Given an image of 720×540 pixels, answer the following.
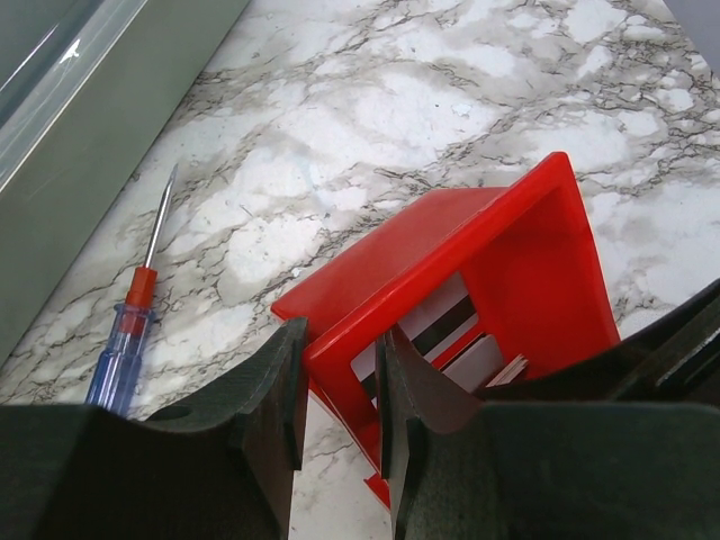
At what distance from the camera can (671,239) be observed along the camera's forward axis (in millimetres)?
314

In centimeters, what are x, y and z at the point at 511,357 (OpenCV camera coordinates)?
(8.2, 4.6, 24.5)

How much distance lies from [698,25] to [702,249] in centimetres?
20.2

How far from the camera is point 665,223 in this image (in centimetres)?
31.8

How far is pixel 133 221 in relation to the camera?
0.298 m

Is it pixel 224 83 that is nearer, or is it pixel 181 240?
pixel 181 240

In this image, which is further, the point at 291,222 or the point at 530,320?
the point at 291,222

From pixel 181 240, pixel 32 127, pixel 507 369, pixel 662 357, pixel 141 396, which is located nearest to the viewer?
pixel 662 357

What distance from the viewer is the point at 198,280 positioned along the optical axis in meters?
0.289

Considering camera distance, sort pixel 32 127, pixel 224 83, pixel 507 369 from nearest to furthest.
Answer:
pixel 32 127
pixel 507 369
pixel 224 83

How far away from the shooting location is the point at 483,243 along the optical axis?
0.144 metres

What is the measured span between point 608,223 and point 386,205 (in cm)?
16.1

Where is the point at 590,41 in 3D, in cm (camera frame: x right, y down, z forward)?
(18.8, -19.4, 36.1)

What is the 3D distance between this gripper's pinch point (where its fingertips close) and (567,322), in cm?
11.0

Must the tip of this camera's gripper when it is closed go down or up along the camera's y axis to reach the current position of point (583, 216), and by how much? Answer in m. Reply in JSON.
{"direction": "up", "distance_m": 0.041}

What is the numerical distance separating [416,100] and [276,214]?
0.140 m

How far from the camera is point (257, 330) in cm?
28.2

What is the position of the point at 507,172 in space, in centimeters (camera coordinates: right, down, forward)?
(10.6, -7.5, 32.3)

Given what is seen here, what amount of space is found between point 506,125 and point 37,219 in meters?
0.312

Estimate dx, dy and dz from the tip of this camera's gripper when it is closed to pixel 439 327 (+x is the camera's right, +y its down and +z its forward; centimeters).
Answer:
(4.7, 0.9, 8.3)

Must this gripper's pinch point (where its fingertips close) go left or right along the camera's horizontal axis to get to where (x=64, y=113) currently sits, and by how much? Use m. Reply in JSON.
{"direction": "left", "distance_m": 0.130}

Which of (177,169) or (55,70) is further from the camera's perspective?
(177,169)

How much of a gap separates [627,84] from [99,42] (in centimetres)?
36.9

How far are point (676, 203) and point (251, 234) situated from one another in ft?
1.017

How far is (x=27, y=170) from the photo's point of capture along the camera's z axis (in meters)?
0.203

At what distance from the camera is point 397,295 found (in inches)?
5.15

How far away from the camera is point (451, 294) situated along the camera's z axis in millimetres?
233
